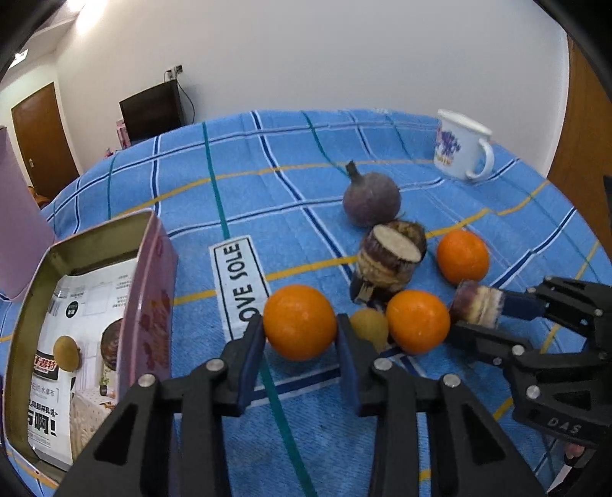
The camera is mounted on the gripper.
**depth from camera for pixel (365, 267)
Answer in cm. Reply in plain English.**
The camera sees pixel (365, 267) at a depth of 14.0cm.

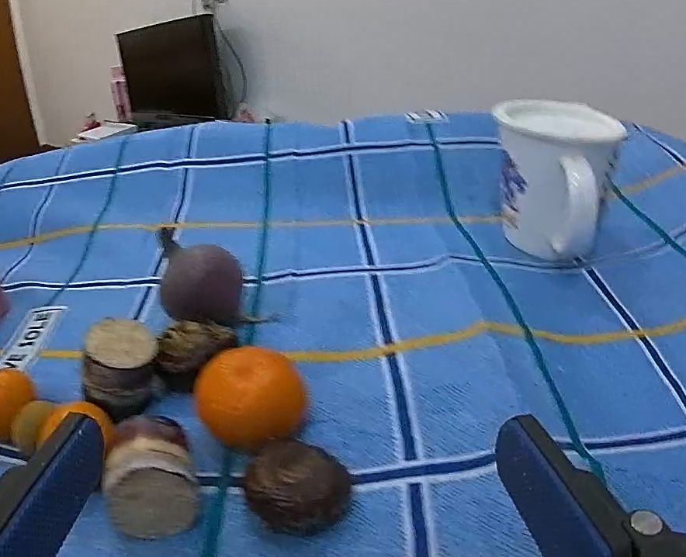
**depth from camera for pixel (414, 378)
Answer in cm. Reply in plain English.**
The camera sees pixel (414, 378) at a depth of 22.4cm.

